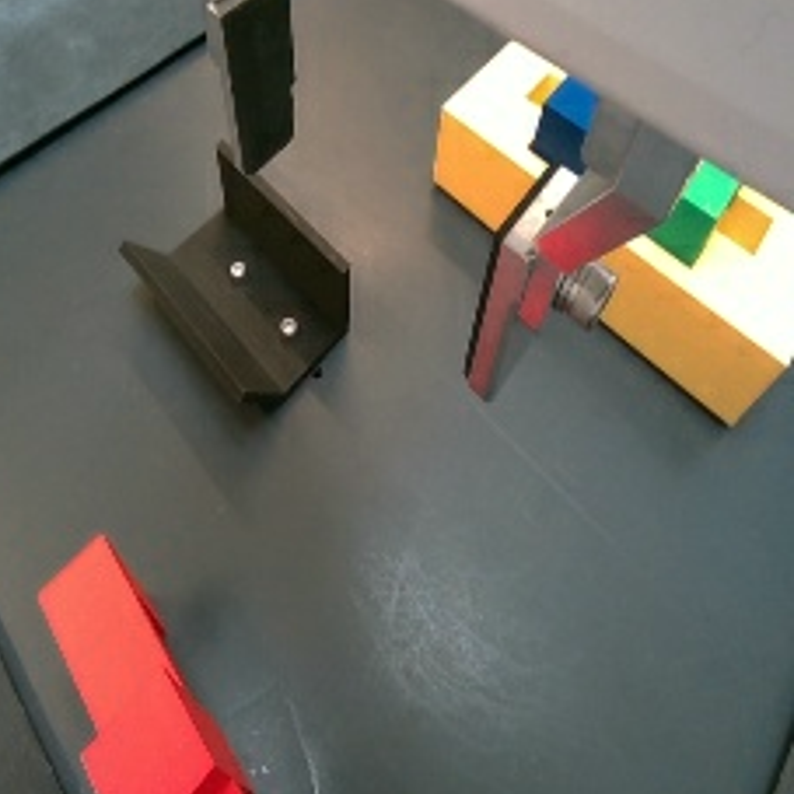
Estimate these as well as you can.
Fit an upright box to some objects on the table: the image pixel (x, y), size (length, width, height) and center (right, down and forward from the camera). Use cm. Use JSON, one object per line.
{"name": "black metal bracket", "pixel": [260, 299], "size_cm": [11.9, 8.7, 4.6], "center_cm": [-10.1, -5.8, 33.4]}

